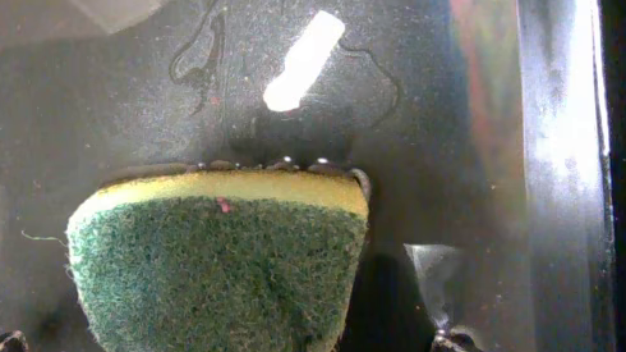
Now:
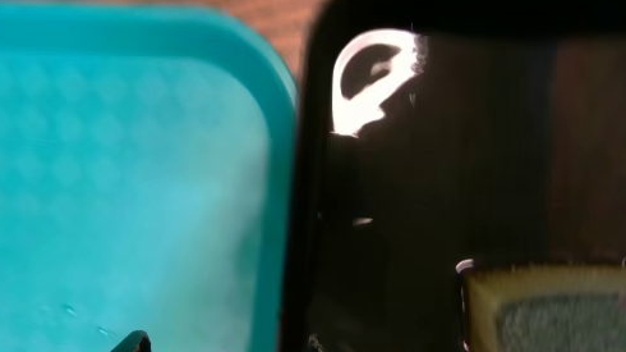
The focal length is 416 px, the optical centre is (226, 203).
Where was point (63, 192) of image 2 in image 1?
out of view
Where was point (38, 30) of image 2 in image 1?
out of view
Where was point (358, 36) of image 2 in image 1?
out of view
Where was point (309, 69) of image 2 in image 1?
out of view
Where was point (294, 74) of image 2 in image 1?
out of view
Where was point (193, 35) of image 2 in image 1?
out of view
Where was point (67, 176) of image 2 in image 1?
out of view
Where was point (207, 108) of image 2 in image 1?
out of view
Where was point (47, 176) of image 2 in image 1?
out of view
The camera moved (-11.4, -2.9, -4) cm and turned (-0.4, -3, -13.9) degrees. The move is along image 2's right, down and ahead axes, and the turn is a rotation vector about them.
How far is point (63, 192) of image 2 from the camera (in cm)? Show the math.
Same point in image 1: out of view, so can't triangulate
Depth by eye: about 17.6 cm
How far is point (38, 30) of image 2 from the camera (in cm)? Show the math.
Same point in image 1: out of view, so can't triangulate
Depth by eye: about 17.1 cm
